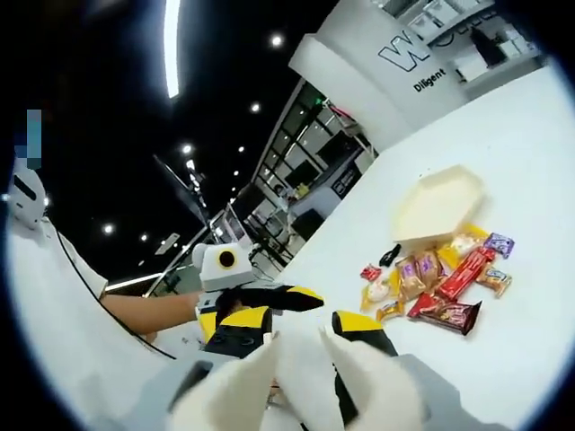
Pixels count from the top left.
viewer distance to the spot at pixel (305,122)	369 centimeters.
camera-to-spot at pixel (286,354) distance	30 centimeters.
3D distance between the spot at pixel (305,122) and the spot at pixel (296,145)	72 centimeters.
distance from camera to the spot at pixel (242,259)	26 centimeters.
